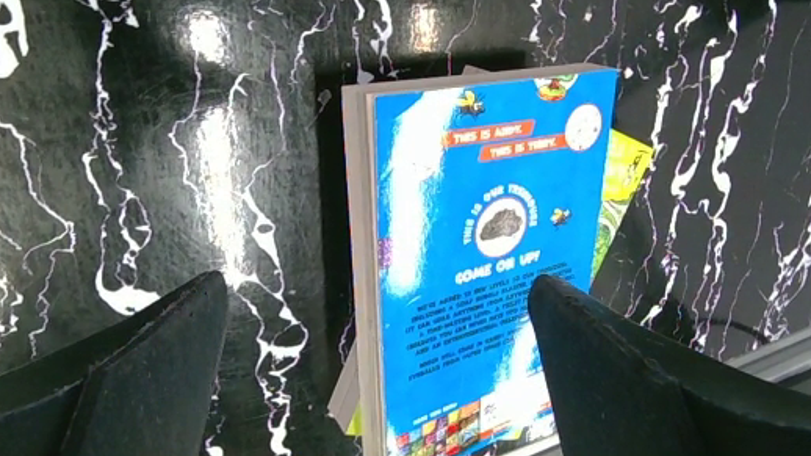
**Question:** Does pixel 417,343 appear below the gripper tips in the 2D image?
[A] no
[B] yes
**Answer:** [B]

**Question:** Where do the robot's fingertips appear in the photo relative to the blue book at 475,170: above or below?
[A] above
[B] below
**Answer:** [B]

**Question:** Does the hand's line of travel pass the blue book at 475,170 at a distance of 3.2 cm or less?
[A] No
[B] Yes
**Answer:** [A]

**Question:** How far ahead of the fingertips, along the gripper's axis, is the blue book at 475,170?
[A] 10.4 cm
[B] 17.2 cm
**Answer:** [A]

